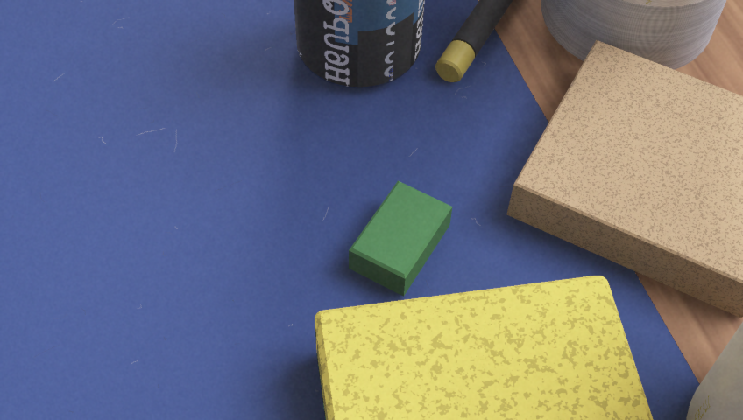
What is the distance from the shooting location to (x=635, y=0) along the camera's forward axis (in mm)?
393

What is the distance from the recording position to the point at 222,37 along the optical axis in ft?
1.430

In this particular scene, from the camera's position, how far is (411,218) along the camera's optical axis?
367 mm

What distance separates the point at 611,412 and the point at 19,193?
0.234 meters

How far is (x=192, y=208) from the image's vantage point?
38.5 cm

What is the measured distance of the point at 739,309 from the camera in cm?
35.8

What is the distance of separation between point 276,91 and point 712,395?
0.211 meters

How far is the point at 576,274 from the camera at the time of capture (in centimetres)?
37.2

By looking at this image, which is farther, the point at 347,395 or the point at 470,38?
the point at 470,38

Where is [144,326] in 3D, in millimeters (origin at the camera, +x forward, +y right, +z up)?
(357, -81, -41)

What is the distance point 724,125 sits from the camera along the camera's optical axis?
384 mm

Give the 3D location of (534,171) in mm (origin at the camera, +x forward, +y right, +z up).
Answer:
(371, 60, 14)

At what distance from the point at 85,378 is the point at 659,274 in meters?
0.206

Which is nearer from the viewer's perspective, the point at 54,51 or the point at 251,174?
the point at 251,174

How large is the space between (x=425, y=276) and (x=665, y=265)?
0.086 metres

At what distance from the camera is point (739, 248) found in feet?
1.160

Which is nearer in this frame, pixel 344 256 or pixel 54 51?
pixel 344 256

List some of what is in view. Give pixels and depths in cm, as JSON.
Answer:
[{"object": "block", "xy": [399, 238], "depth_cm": 36.2}]
